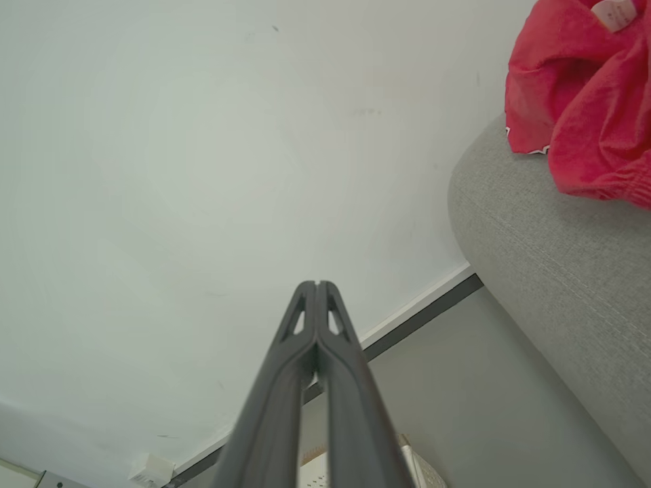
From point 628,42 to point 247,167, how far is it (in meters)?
0.47

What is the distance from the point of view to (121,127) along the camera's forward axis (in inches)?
20.15

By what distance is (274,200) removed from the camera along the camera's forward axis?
0.58 meters

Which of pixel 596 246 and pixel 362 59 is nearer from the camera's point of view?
pixel 596 246

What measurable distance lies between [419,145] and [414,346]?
427 mm

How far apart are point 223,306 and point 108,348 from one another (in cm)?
28.6

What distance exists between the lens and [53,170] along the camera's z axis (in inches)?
20.93

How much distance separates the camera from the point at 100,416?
0.79 metres

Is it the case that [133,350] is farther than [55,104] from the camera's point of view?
Yes

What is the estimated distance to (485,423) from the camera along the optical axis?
0.51 metres

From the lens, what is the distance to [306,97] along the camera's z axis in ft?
1.68

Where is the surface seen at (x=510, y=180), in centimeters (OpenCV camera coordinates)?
(17.6, -6.0, 32.1)

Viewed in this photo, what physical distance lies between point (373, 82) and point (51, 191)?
55.2 cm

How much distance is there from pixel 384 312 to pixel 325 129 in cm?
39.0

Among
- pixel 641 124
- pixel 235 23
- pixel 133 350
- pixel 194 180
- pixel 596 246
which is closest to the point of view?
pixel 641 124

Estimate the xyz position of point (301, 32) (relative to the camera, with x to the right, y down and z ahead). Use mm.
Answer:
(-34, -291, 476)

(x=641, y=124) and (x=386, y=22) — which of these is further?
(x=386, y=22)

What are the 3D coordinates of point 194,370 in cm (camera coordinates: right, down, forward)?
(-30.4, 29.2, 74.0)

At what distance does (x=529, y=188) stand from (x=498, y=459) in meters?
0.41

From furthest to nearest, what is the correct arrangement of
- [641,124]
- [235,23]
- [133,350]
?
[133,350] → [235,23] → [641,124]

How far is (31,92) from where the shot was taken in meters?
0.48

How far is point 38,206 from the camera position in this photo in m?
0.56

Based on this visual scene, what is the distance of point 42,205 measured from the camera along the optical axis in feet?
1.82
